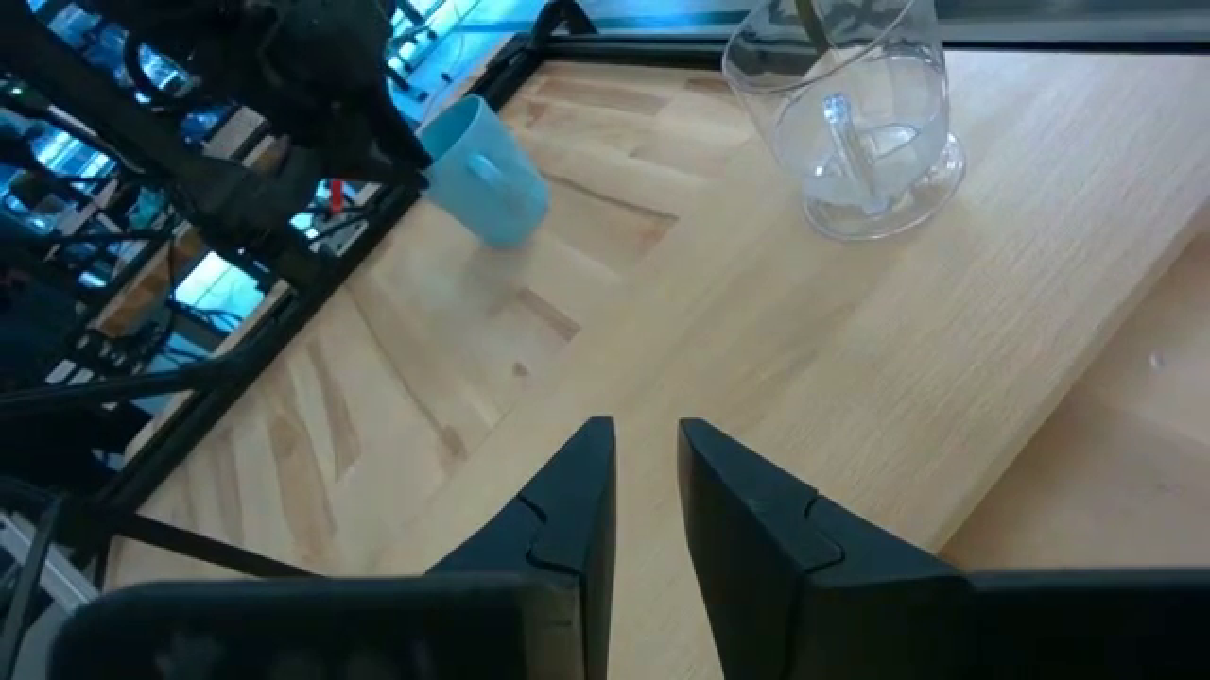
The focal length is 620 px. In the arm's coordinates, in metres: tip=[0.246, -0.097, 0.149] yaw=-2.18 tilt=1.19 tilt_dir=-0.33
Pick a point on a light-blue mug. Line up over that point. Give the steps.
Light-blue mug: pixel (488, 189)
Spot straight below the gripper: (864, 627)
Gap right in the image ~ -0.182 m
Gap up in the image ~ 0.343 m
Image right, in the arm's axes = (cos(yaw), sin(yaw)) = (cos(-2.18), sin(-2.18)) = (-0.572, -0.820)
Image up, in the arm's axes = (-sin(yaw), cos(yaw)) = (0.820, -0.572)
Move = gap right * image right + gap up * image up = -0.182 * (-0.572, -0.820) + 0.343 * (0.820, -0.572) = (0.385, -0.047) m
Target = tip + move = (0.246, -0.097) + (0.385, -0.047) = (0.631, -0.144) m
Length of the move = sqrt(0.385**2 + (-0.047)**2) = 0.388 m
Lined up already (within 0.02 m)? 0.388 >= 0.02, so no
